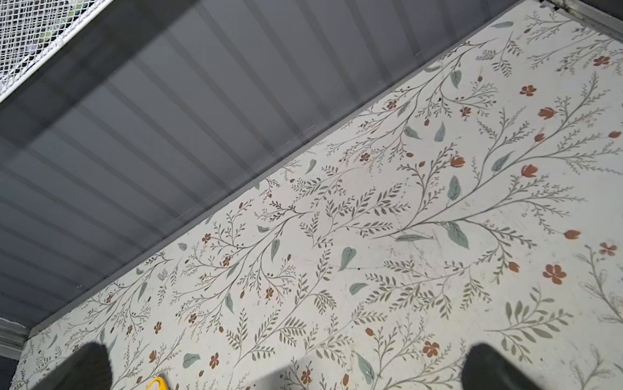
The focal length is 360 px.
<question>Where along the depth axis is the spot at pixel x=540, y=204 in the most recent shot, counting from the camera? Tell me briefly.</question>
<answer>The depth is 15.1 inches.</answer>
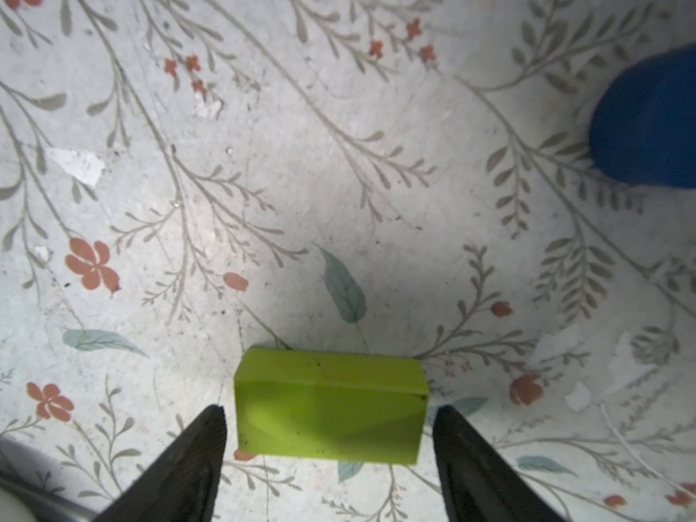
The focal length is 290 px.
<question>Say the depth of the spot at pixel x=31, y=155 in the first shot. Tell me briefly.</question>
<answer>Maybe 20.9 inches.</answer>
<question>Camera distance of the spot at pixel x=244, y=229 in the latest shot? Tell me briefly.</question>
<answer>Roughly 3.5 inches.</answer>
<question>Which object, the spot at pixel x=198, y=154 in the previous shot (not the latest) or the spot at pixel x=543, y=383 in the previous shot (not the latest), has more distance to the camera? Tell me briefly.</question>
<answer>It would be the spot at pixel x=198, y=154 in the previous shot (not the latest).</answer>
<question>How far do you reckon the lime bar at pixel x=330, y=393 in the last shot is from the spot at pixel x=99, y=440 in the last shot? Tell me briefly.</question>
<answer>It's about 4.2 inches.</answer>
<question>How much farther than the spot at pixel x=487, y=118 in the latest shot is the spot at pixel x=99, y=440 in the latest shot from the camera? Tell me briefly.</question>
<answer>About 1.4 inches.</answer>
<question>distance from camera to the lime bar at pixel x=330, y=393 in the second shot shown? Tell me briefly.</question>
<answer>Somewhere near 3.5 inches.</answer>
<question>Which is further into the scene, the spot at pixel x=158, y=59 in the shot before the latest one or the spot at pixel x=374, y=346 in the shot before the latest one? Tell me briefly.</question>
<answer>The spot at pixel x=158, y=59 in the shot before the latest one is further away.</answer>
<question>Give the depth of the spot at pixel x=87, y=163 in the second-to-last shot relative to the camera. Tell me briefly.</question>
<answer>22.1 inches.</answer>
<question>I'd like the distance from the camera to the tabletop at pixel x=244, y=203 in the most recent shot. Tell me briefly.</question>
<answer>3.4 inches from the camera.</answer>
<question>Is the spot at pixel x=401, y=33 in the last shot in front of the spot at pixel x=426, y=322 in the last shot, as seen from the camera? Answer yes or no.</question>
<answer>yes</answer>
